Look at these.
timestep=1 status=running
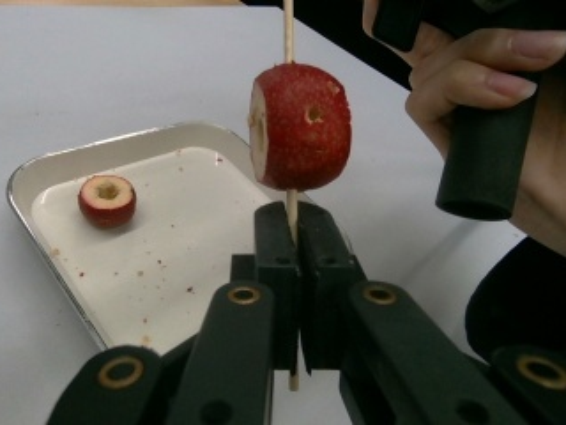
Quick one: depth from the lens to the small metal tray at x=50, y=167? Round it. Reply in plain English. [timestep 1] The distance from the camera to the small metal tray at x=50, y=167 is 20 cm.
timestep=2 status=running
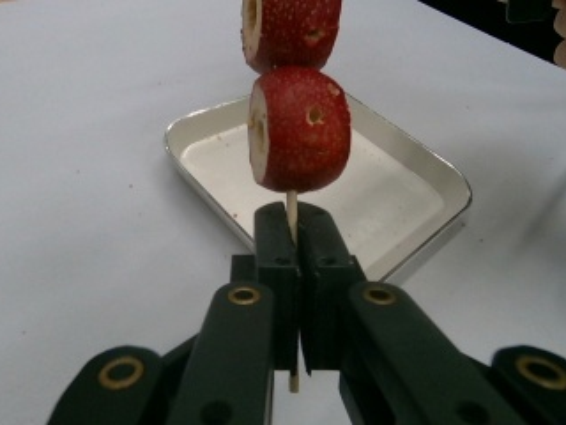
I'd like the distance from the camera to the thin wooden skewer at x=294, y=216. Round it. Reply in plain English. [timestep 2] The picture puts the thin wooden skewer at x=294, y=216 at a depth of 10 cm.
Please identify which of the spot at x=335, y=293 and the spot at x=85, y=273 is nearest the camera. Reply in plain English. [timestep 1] Of the two, the spot at x=335, y=293 and the spot at x=85, y=273, the one nearest the camera is the spot at x=335, y=293.
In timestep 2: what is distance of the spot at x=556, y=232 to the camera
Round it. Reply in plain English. The distance between the camera and the spot at x=556, y=232 comes out to 26 cm.
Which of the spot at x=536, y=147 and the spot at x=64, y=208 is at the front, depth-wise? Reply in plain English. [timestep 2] Between the spot at x=536, y=147 and the spot at x=64, y=208, the one more in the foreground is the spot at x=64, y=208.
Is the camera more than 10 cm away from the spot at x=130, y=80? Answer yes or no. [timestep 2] Yes.
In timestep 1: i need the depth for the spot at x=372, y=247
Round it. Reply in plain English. Relative to the camera, the spot at x=372, y=247 sits at a depth of 27 cm.
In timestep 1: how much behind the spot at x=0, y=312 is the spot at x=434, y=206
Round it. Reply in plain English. With the spot at x=0, y=312 set to zero depth, the spot at x=434, y=206 sits at 18 cm.
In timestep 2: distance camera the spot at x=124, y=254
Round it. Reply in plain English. The camera sees the spot at x=124, y=254 at a depth of 18 cm.
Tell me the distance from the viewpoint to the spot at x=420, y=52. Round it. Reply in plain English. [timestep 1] The picture puts the spot at x=420, y=52 at a depth of 16 cm.
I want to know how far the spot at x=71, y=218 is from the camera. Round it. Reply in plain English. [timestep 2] The camera is separated from the spot at x=71, y=218 by 19 cm.
